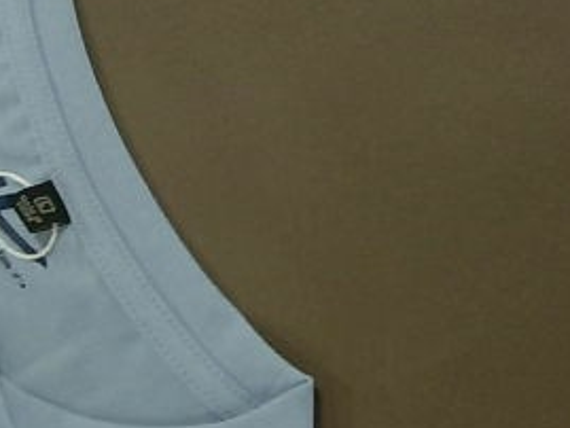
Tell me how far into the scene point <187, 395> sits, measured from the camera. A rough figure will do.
Approx. 27 centimetres.
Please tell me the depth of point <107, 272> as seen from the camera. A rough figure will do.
Approx. 28 centimetres.
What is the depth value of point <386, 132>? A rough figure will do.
Approx. 26 centimetres.
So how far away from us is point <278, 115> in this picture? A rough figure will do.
Approx. 27 centimetres.
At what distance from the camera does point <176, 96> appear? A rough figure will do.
Approx. 28 centimetres.
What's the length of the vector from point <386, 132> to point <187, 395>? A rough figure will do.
Approx. 9 centimetres.
